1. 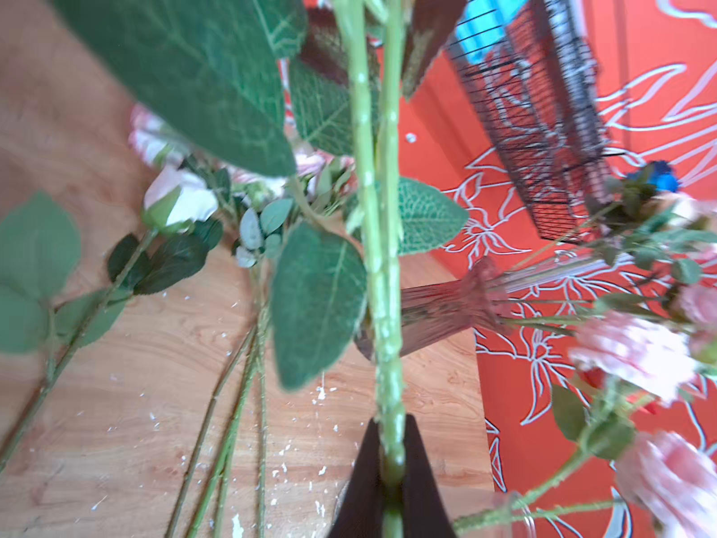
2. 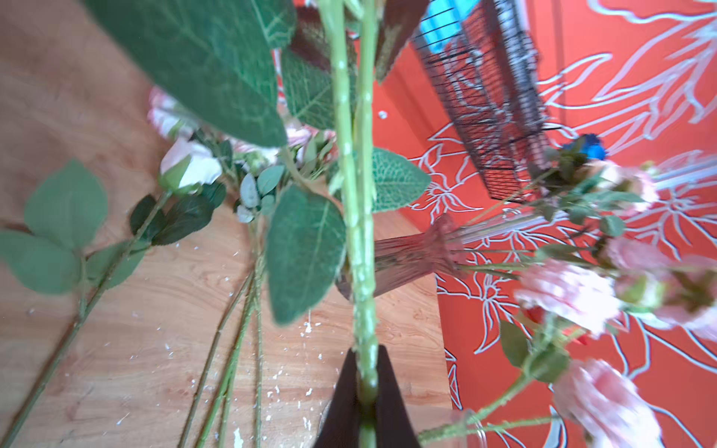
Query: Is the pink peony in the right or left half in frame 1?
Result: Right.
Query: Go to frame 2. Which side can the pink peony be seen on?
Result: Right.
